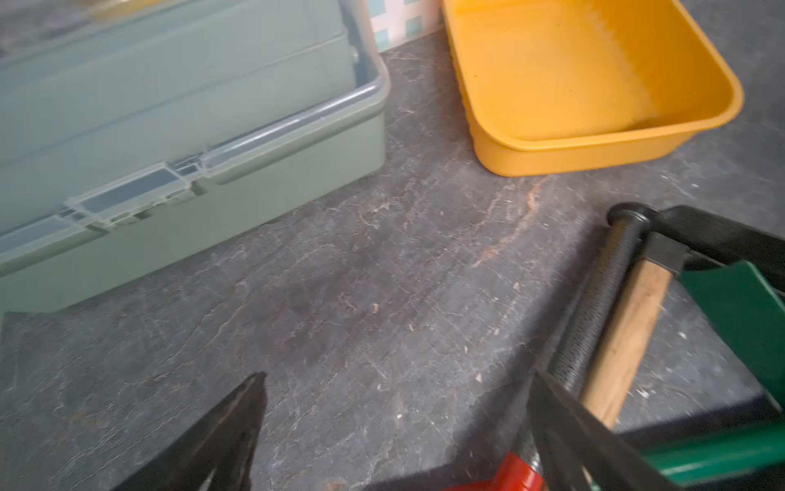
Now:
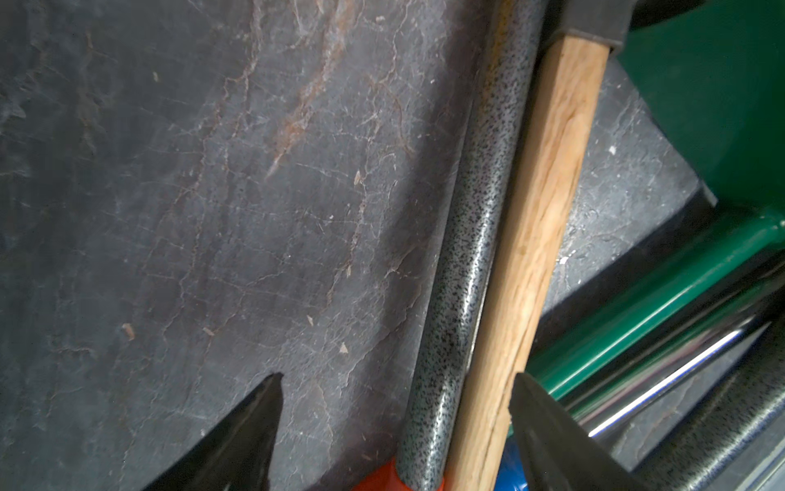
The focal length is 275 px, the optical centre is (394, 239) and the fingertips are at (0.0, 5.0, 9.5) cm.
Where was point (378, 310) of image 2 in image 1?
[507, 364]
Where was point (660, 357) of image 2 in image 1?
out of view
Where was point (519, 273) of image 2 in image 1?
[611, 362]
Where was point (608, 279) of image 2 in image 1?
[684, 429]
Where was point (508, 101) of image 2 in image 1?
[612, 274]
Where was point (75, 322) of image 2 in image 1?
[356, 292]
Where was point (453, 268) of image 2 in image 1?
[571, 339]
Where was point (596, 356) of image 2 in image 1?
[668, 469]
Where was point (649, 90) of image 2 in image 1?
[708, 309]
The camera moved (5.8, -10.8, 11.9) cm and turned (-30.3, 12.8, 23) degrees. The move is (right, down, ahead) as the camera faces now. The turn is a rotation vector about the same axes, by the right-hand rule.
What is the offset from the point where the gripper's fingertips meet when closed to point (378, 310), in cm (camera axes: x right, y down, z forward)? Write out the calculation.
Match in image 1: (507, 364)
Lens distortion: small
Corrected for the turn = (507, 364) rotated by (30.3, -12.8, -23) degrees = (444, 175)
Disparity in y = 175 - 310 = -135 px
Pixels from centre = 175 - 239 = -64 px
Depth = (focal length × move down - pixels from centre × move ahead) / disparity = (275 × (-10.8) - (-64) × 11.9) / (-135) = (-2970 - (-761.6)) / (-135) = -2208.4 / (-135) = 16.4 cm
Right of the camera ≈ -1.0 cm
Down from the camera ≈ 4.0 cm
From the fingertips = (right, down, depth) - fingertips = (-1.0, 4.0, 16.4) - (0.0, 5.0, 9.5) = (-1.0, -1.0, 6.9) cm
Between the fingers? no
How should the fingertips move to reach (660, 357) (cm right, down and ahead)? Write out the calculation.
Match in image 1: out of view, so can't triangulate
Depth by eye ≈ 15.5 cm
Right of the camera ≈ 15.0 cm
Down from the camera ≈ 6.3 cm
From the fingertips = (right, down, depth) - fingertips = (15.0, 6.3, 15.5) - (0.0, 5.0, 9.5) = (15.0, 1.3, 6.0) cm
Between the fingers? no
